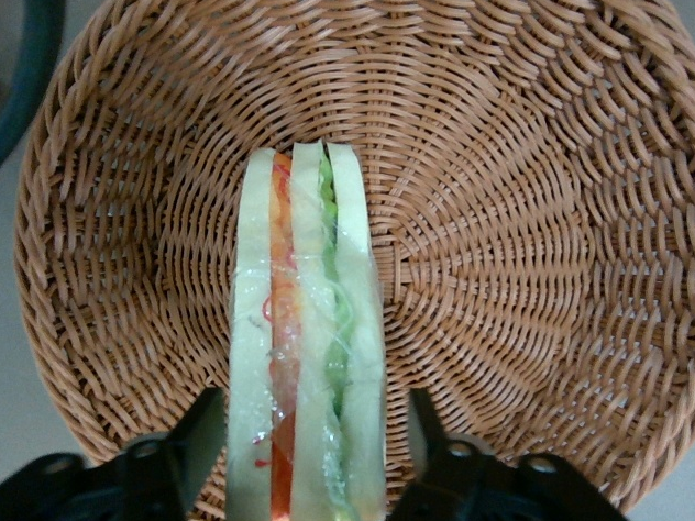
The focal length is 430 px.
In terms of distance to the camera, between the spot at pixel <448, 453> and the sandwich at <308, 340> the larger belongs to the sandwich at <308, 340>.
The distance between the lens and the basket at <523, 252> is twenty centimetres.
Seen from the camera, the spot at pixel <285, 84> lies at a depth of twenty centimetres.
The spot at pixel <81, 507> appears at a camera distance of ten centimetres.
The camera is separated from the spot at pixel <327, 91> by twenty centimetres.
From the viewpoint of this photo, the spot at pixel <15, 82> is twenty-two centimetres away.
Of the spot at pixel <65, 184> and the spot at pixel <578, 335>, the one sitting further away is the spot at pixel <578, 335>.
